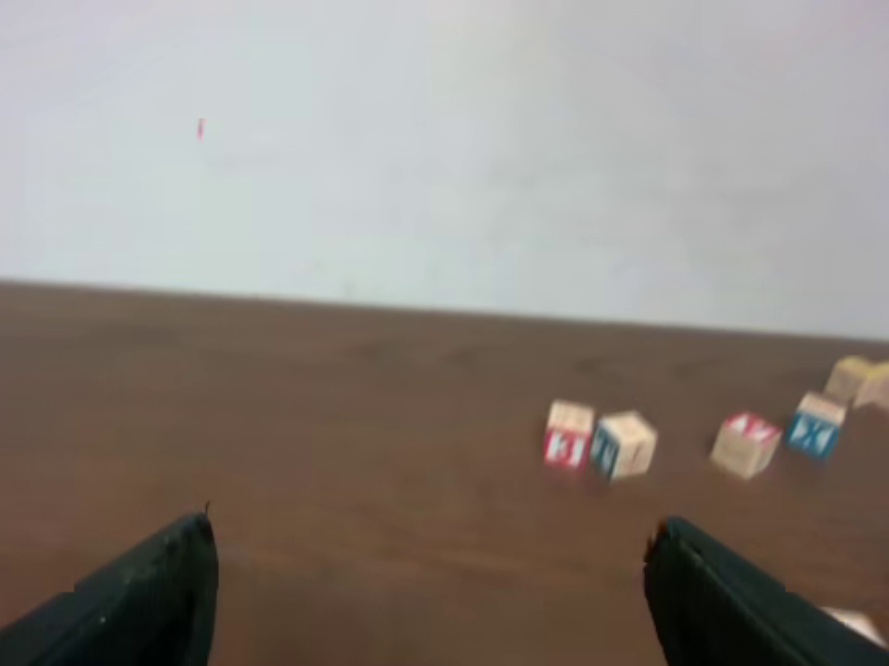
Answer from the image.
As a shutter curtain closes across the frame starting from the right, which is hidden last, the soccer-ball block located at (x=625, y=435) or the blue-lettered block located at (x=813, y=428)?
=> the soccer-ball block
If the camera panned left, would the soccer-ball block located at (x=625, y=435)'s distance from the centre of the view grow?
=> yes
